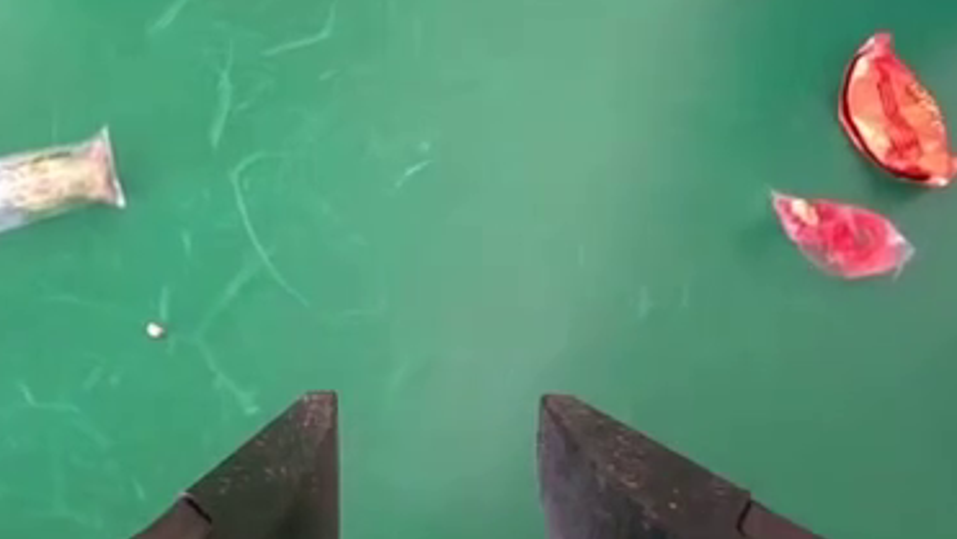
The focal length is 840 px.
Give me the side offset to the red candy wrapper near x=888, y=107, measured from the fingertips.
right by 23.4cm
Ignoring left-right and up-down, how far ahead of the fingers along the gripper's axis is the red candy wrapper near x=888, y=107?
29.9cm
